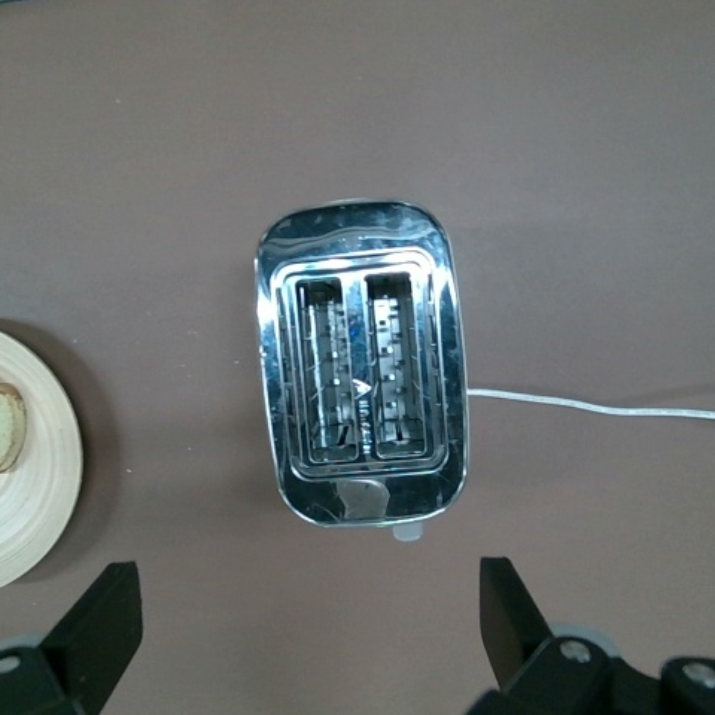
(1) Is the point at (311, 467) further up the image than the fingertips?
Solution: Yes.
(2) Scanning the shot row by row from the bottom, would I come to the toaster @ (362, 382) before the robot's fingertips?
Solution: No.
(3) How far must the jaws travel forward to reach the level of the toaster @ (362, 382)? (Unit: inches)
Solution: It's 10.8 inches.
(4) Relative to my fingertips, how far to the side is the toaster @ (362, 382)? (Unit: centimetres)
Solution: Roughly 2.3 centimetres to the right.
